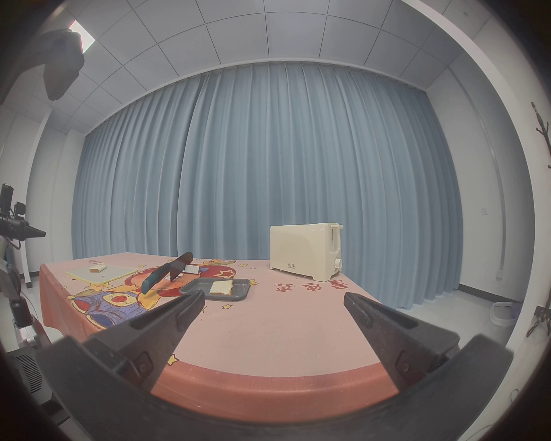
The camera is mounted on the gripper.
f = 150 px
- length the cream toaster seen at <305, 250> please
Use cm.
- 23.6 cm
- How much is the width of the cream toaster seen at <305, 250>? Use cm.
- 14.9 cm
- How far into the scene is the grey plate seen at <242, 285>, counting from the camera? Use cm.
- 36.4 cm
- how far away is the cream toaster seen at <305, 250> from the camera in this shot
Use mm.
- 422 mm
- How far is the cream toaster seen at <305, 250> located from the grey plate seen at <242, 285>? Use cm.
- 19.9 cm
